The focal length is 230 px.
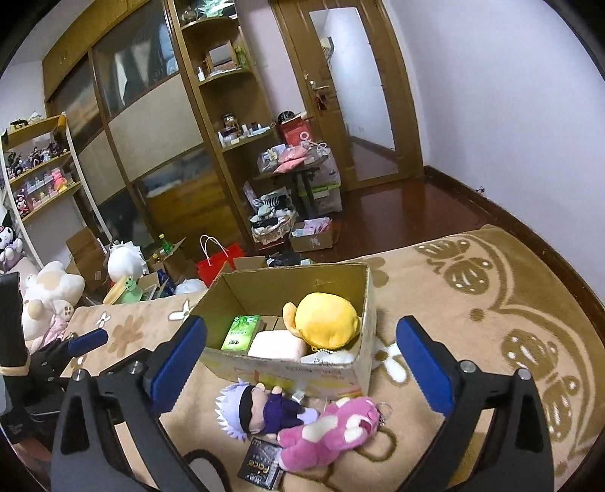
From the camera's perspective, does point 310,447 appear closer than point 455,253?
Yes

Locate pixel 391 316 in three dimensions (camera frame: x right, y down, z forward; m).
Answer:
(0.138, 0.101, 0.331)

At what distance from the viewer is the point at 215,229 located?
5.013ft

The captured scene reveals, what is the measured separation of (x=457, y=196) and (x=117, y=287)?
2.204 metres

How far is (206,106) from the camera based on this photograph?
1041 millimetres

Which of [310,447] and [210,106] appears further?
[210,106]

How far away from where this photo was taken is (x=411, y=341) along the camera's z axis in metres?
0.090

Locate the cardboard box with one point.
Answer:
(363, 298)

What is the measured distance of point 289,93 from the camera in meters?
1.503

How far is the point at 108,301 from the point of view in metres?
0.772

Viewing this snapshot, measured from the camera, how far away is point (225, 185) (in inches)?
50.72

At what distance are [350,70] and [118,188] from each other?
6.534ft

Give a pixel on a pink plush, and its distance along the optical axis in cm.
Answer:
[333, 432], 17.5 cm

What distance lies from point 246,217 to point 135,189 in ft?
2.807

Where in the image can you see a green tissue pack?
(241, 331)

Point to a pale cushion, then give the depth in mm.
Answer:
(276, 345), 292 mm

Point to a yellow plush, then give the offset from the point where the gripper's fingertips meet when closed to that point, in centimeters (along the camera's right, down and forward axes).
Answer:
(326, 319), offset (3.1, 5.1, 16.0)

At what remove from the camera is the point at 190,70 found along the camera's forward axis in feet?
2.934

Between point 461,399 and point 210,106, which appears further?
point 210,106

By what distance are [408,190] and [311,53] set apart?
1378 mm

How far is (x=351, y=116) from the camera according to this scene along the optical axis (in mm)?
1669

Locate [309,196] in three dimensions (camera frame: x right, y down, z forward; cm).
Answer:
(4.7, -32.1, 135.0)

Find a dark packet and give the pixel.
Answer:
(260, 466)
